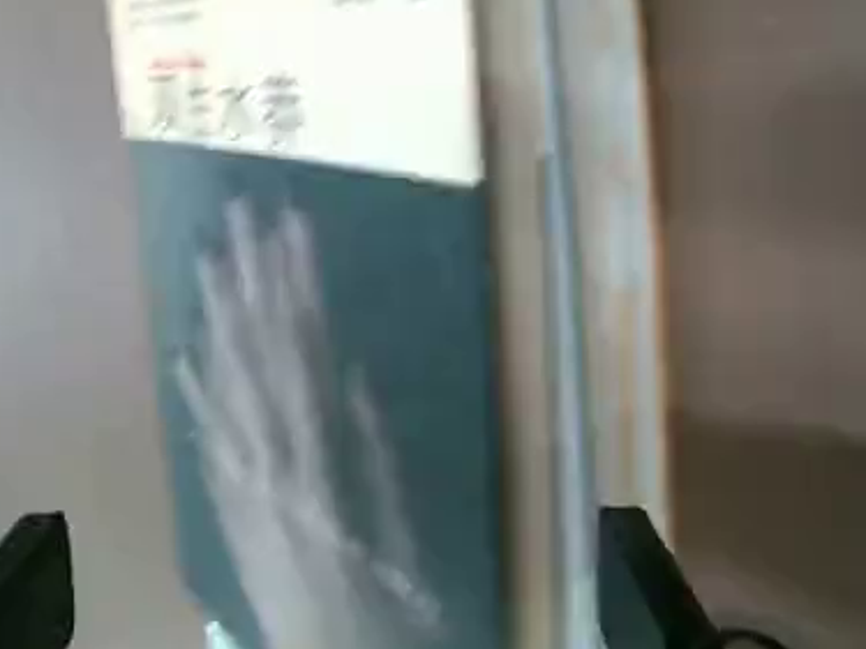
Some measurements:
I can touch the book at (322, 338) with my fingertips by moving 0.3 inches to the left, 0.6 inches up and 2.4 inches forward.
